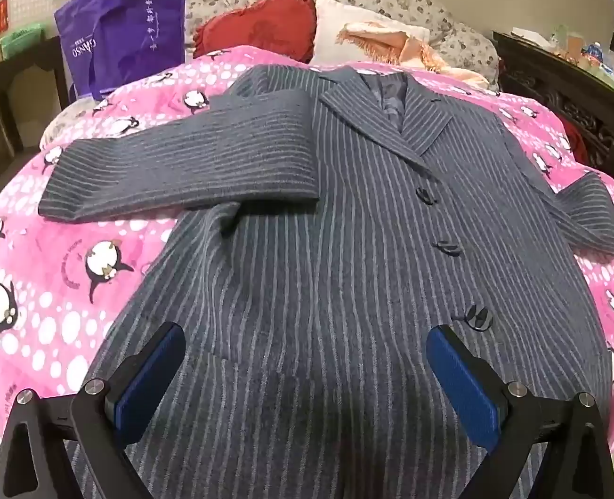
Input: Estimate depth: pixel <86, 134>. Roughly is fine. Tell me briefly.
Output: Somewhere near 30 cm.
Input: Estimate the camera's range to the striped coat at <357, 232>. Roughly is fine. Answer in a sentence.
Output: The camera is 22 cm from the striped coat at <357, 232>.
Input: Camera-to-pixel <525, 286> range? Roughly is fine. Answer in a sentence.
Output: Pixel <525, 286> sits about 20 cm away.
